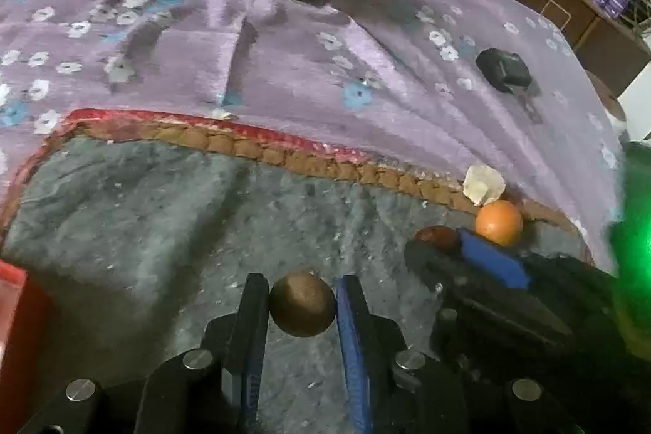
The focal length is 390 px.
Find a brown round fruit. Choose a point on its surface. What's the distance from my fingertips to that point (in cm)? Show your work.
Where the fingertips would meet: pixel (299, 296), depth ≈ 13.1 cm
Brown round fruit: pixel (303, 306), depth ≈ 11.7 cm
Ahead = object depth − fingertip depth = 11.7 − 13.1 = -1.4 cm
Right of the fingertips ≈ 0.1 cm
Down from the fingertips ≈ 0.0 cm
Total distance = √(ahead² + right² + down²) = √((-1.4)² + 0.1² + 0.0²) = 1.4 cm
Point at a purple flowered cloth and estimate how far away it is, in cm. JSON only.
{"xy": [35, 37], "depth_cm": 24.4}
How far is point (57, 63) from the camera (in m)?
0.23
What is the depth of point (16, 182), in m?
0.17
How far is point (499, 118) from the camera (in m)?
0.31
